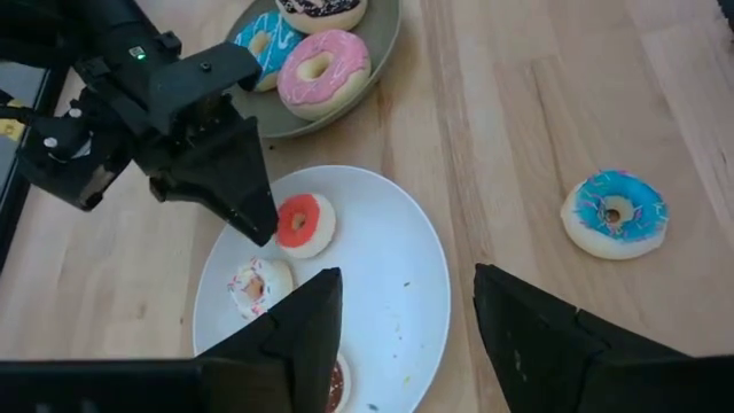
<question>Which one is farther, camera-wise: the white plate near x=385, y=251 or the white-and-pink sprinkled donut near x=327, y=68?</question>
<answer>the white-and-pink sprinkled donut</answer>
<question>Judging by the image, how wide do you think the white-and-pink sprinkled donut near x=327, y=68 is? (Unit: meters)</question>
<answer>0.080 m</answer>
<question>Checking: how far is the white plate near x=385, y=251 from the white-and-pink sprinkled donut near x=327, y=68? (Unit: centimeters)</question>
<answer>15.8 cm</answer>
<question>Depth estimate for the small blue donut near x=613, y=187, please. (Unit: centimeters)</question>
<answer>20.4 cm</answer>
